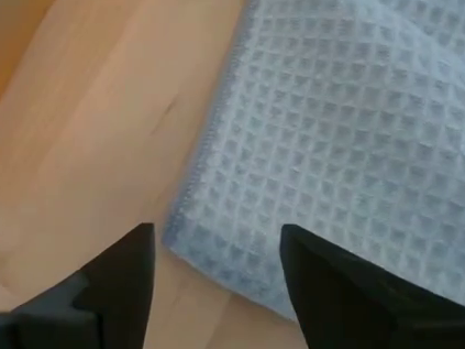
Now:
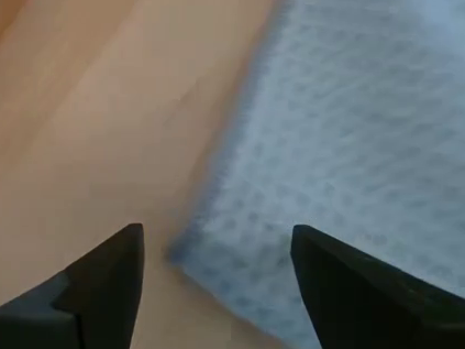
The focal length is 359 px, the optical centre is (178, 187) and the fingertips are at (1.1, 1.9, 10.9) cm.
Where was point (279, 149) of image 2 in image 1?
[249, 143]
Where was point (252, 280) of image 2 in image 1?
[232, 256]
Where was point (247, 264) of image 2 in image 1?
[227, 243]
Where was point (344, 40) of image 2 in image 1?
[297, 46]
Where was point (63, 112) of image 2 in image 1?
[70, 129]
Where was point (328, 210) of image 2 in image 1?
[295, 193]
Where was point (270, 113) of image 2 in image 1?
[240, 114]
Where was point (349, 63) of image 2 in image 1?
[302, 65]
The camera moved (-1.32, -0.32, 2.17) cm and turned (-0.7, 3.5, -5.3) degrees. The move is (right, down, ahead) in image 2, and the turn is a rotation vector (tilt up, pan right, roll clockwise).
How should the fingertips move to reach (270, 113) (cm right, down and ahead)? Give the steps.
Same point in image 1: (240, 114)
Lens distortion: small
With the camera's turn undone = (240, 114) rotated by (0.7, -3.5, 5.3) degrees = (224, 115)
Shift in x = 224 − 270 = -46 px
Pixels from centre = 224 − 178 = 46 px
Depth = (focal length × move right − pixels from centre × move ahead) / shift = (359 × (-1.32) − 46 × 2.17) / (-46) = (-473.88 − 99.82) / (-46) = -573.7 / (-46) = 12.5 cm
Right of the camera = (x − centre x) × depth / focal length = (270 − 178) × 12.5 / 359 = 3.2 cm
Down from the camera = (y − centre y) × depth / focal length = (113 − 187) × 12.5 / 359 = -2.6 cm
From the fingertips = (right, down, depth) − fingertips = (3.2, -2.6, 12.5) − (1.1, 1.9, 10.9) = (2.1, -4.5, 1.6) cm
Between the fingers? no
